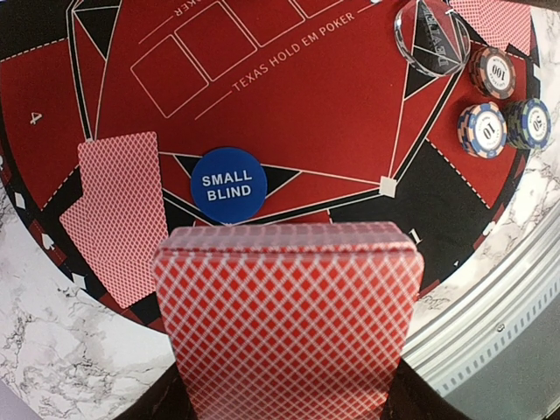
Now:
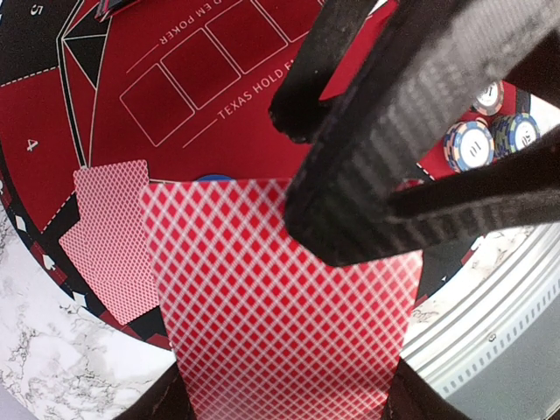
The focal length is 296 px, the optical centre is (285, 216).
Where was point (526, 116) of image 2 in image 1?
[537, 102]
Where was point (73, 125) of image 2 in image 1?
[80, 97]
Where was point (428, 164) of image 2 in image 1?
[442, 145]
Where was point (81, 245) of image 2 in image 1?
[83, 222]
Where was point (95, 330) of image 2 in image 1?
[95, 314]
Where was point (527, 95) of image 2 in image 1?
[536, 84]
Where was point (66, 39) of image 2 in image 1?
[76, 11]
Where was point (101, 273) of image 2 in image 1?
[103, 252]
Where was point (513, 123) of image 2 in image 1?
[525, 108]
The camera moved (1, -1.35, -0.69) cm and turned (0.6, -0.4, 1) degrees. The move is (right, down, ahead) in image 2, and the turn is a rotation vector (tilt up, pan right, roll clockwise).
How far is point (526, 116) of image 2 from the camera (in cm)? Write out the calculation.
Same point in image 1: (537, 102)
Lens distortion: too large to triangulate
Estimated depth ≈ 16.3 cm
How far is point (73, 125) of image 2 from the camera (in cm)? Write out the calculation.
Same point in image 1: (80, 97)
Lens distortion: too large to triangulate
Estimated depth ≈ 16.9 cm
